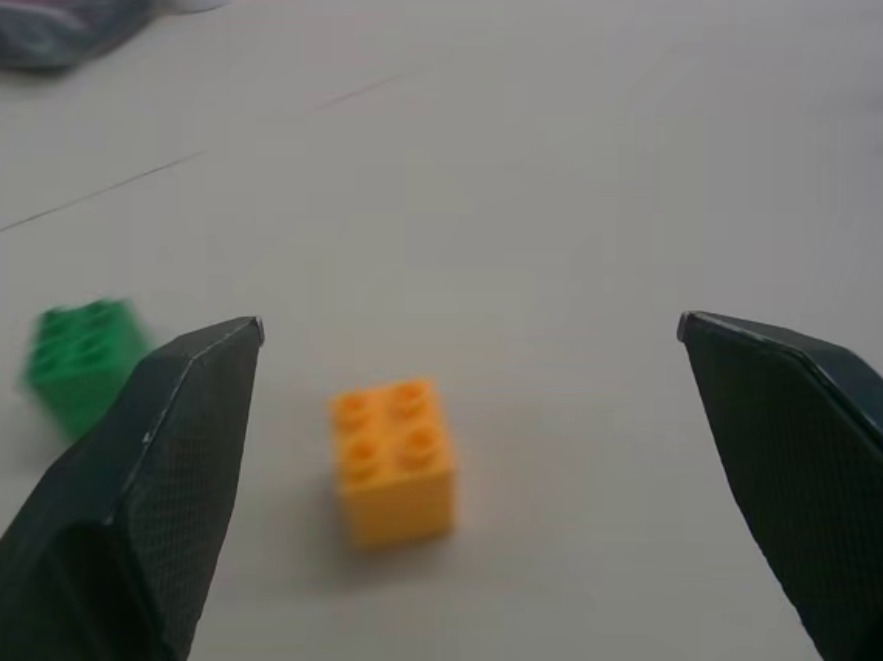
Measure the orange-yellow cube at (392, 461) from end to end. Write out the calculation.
Actual size ≈ 4.3 cm
Endpoints: (379, 388), (408, 540)
Apparent size = sqrt((408 - 379)^2 + (540 - 388)^2) = 155 px
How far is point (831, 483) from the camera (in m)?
0.066
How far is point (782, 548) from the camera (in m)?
0.074
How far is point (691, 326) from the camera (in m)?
0.098
